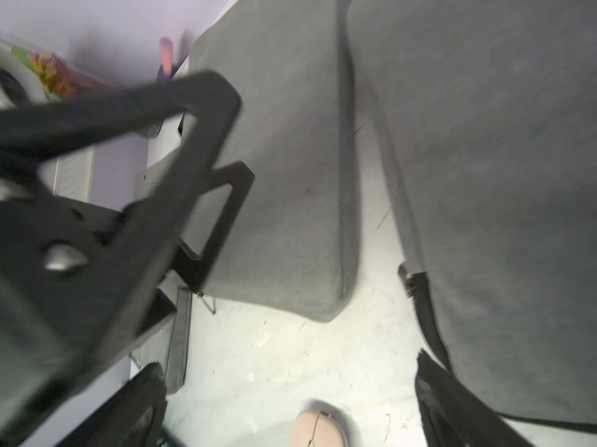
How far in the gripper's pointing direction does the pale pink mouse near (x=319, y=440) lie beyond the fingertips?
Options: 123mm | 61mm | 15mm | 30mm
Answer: 61mm
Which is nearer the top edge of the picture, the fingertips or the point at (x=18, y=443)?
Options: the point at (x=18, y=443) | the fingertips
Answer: the fingertips
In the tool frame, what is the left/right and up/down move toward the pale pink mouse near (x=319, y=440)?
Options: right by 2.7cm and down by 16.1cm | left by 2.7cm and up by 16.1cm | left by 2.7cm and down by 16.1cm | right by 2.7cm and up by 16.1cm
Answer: right by 2.7cm and down by 16.1cm
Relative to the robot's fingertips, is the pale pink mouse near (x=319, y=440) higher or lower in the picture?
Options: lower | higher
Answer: lower
